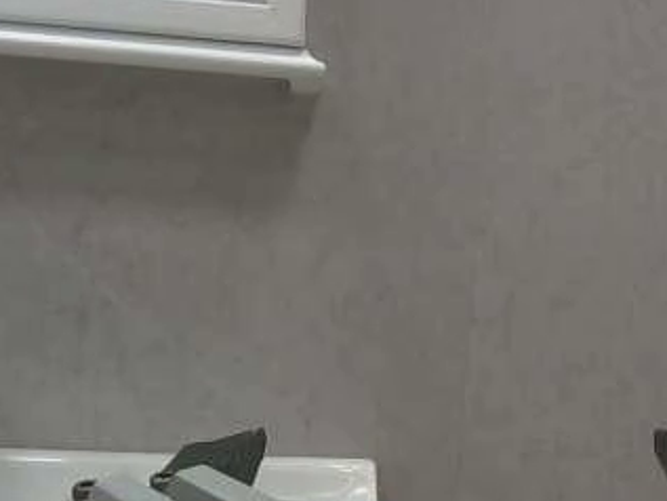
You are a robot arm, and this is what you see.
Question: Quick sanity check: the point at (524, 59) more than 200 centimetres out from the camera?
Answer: No

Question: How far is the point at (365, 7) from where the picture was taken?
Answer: Approx. 82.3 centimetres

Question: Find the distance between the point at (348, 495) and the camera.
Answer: Approx. 81.1 centimetres

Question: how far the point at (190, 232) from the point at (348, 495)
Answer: Approx. 30.3 centimetres

